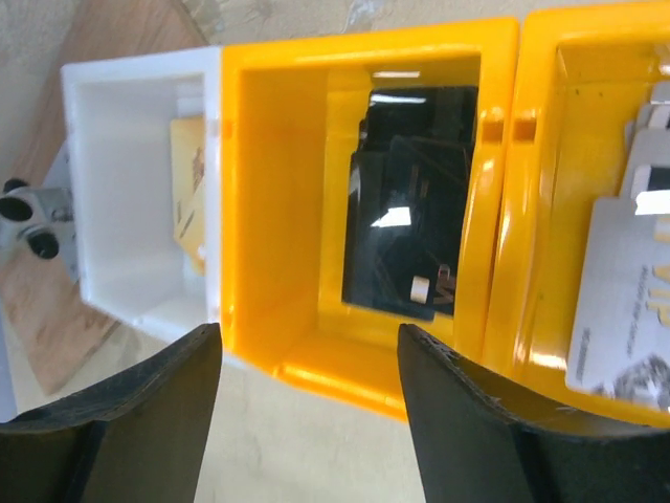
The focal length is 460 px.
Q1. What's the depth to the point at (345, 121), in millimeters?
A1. 256

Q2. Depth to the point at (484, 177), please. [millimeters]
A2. 153

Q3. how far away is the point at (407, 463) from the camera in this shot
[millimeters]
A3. 281

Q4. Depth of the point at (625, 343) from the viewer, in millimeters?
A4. 197

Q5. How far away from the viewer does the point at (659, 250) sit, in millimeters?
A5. 187

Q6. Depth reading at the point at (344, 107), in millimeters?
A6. 255

